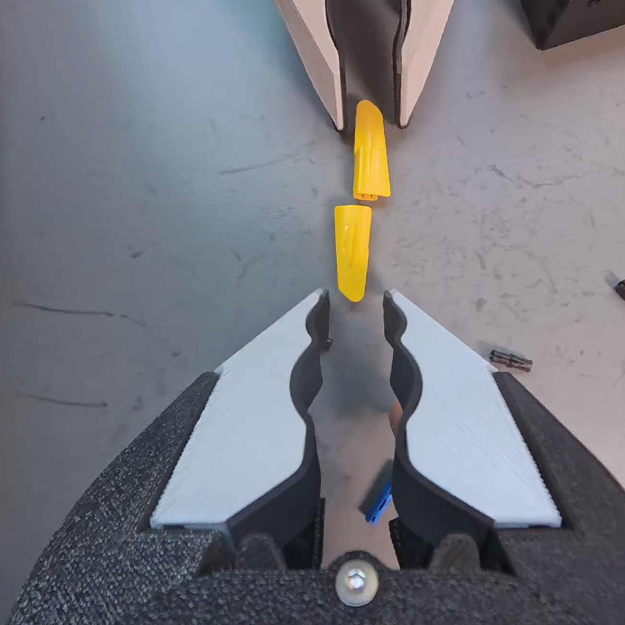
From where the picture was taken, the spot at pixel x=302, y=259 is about 16.4 cm away.
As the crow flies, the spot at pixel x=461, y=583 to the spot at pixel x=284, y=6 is 16.7 cm.
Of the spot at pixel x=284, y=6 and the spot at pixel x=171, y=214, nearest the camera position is the spot at pixel x=284, y=6.
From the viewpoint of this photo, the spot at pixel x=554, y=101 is 15.6 cm away.
